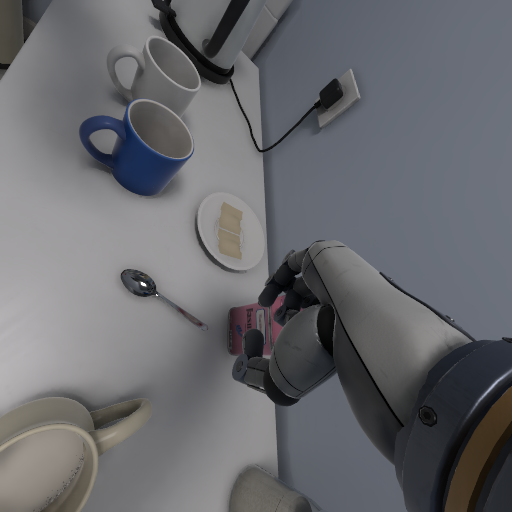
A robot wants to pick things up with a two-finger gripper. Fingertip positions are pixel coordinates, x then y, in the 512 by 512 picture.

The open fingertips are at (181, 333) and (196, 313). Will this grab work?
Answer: No

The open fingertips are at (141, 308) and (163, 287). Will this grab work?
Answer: Yes

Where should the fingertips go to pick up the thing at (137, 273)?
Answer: [[154, 308], [168, 291]]

